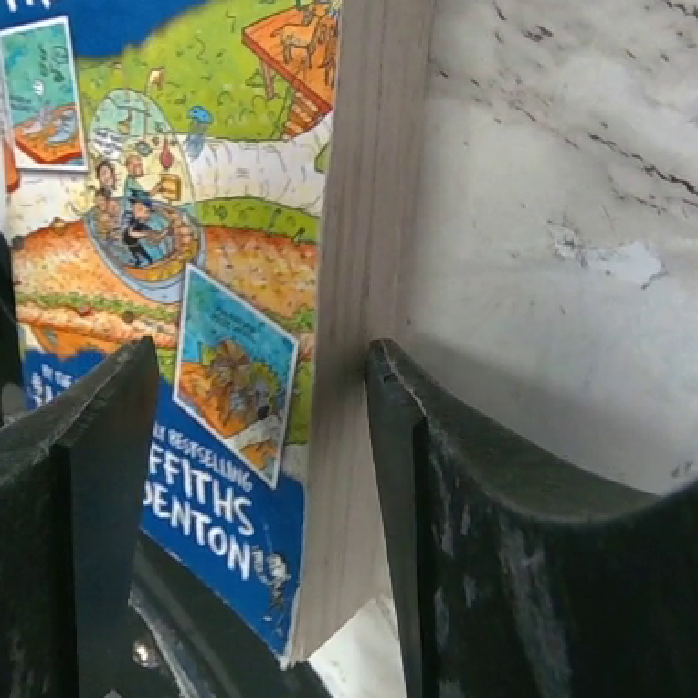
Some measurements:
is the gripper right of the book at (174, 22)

yes

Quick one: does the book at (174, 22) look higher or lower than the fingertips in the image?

higher

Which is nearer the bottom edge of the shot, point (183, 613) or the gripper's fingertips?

point (183, 613)

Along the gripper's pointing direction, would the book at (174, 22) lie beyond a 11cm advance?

no

